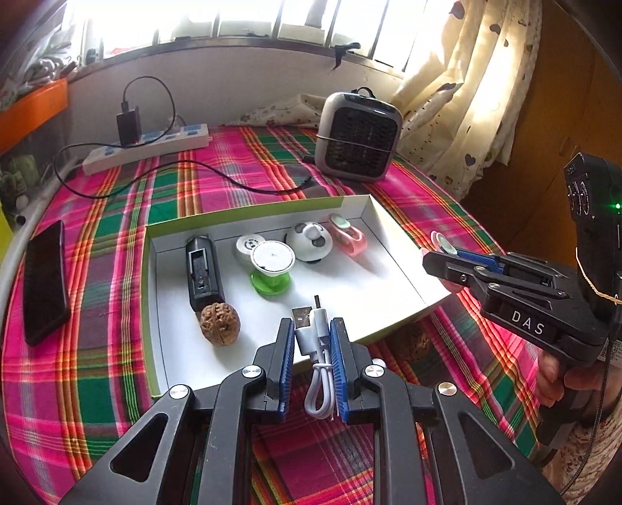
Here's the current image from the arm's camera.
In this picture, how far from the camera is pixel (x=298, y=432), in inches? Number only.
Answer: 5.1
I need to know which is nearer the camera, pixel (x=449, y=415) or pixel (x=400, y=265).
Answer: pixel (x=449, y=415)
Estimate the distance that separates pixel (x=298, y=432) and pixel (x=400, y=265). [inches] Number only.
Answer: 7.4
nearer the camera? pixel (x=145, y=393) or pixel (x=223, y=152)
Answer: pixel (x=145, y=393)
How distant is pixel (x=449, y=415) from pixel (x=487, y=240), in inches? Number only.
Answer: 16.2
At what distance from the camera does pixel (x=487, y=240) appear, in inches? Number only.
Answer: 13.5
